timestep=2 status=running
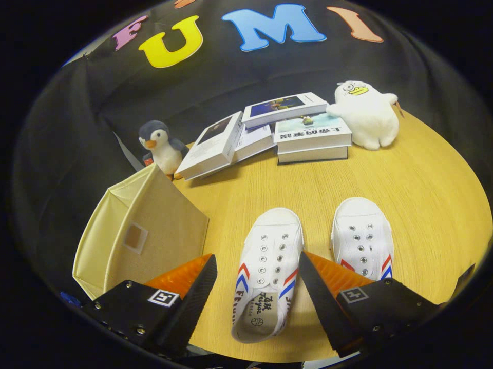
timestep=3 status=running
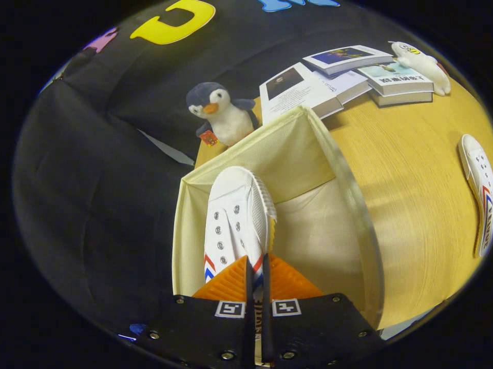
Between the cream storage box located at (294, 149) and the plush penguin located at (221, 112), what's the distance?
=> 266mm
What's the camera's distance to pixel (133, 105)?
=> 622mm
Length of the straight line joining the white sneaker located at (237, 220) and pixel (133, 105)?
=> 911mm
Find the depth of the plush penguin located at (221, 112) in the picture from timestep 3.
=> 365mm
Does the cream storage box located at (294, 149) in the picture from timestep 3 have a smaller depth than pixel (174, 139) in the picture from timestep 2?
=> yes
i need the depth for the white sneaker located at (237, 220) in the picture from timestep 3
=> 147mm
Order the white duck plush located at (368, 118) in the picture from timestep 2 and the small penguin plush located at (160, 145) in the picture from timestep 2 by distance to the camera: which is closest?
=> the white duck plush
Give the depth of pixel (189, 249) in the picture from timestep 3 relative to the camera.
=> 179mm
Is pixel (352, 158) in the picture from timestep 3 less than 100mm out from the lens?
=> no
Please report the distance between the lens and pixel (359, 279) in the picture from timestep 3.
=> 162mm
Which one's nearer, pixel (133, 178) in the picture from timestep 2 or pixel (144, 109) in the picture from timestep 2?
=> pixel (133, 178) in the picture from timestep 2
